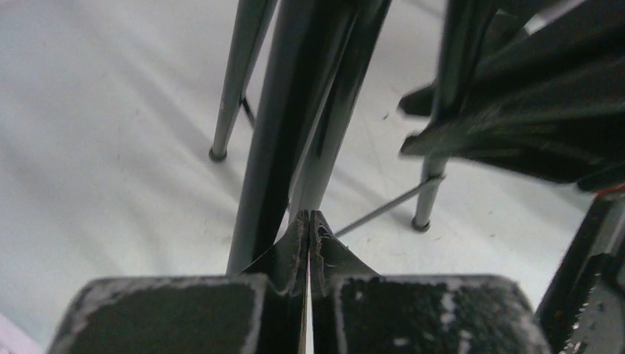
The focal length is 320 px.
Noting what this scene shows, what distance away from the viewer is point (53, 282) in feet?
0.91

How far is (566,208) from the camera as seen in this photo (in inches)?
14.52

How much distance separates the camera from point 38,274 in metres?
0.28

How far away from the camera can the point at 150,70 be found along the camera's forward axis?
391 mm

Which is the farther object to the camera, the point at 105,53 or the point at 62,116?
the point at 105,53

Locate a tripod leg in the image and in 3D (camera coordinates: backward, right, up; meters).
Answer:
[294, 110], at (-0.094, -0.005, 0.020)

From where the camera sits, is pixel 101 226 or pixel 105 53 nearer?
pixel 101 226

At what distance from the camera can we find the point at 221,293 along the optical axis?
0.03 metres

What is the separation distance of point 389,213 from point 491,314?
31.8 centimetres

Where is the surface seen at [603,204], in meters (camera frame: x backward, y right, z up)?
(-0.388, 0.360, -0.034)

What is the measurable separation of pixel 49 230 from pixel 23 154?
9.4 cm

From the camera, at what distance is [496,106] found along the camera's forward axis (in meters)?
0.12

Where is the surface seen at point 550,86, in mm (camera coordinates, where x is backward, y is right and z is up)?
(-109, 83, 32)

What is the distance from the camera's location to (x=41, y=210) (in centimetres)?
30.3

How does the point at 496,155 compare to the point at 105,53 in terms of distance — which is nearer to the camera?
the point at 496,155

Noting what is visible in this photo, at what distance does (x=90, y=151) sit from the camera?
13.20 inches

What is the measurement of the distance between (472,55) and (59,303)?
0.35 metres

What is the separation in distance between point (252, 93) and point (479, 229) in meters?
0.30
